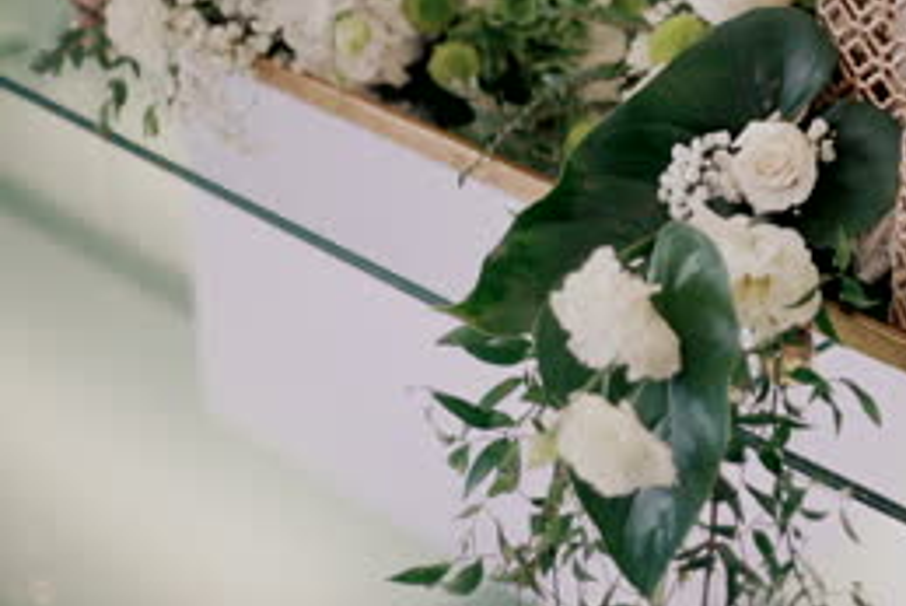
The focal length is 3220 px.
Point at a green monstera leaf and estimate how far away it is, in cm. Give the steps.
Position in the image: (645, 152)
Edges: (463, 320), (813, 19)
Size in pixels = √((813 - 463)² + (320 - 19)²) = 462 px
Real size ≈ 24.9 cm
Depth = focal length · real size / size in pixels = 3220 · 24.9 / 462 = 173.5 cm
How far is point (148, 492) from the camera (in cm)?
188.9
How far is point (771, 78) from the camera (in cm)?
175.9
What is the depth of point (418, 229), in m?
1.927
